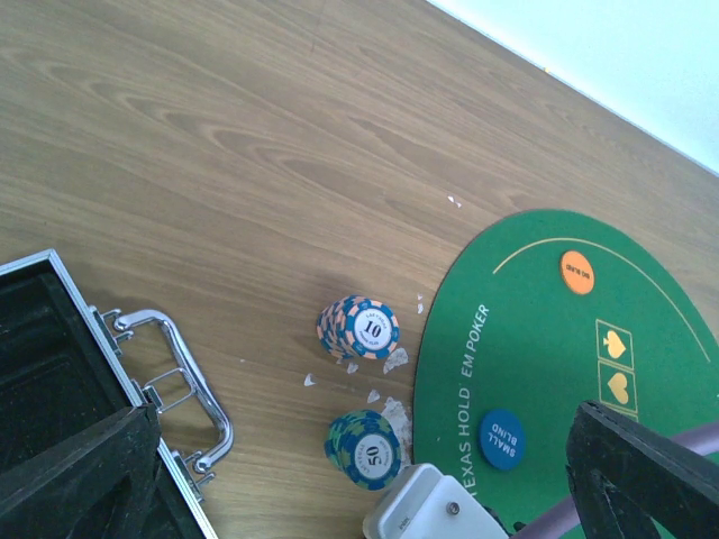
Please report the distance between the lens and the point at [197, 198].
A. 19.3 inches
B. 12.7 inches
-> B
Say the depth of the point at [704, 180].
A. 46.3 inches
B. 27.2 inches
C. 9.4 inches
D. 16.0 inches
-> B
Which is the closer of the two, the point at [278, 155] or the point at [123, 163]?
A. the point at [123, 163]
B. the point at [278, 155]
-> A
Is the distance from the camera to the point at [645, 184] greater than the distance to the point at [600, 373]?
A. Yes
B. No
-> A
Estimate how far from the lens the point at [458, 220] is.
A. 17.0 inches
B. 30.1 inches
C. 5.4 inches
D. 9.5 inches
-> A
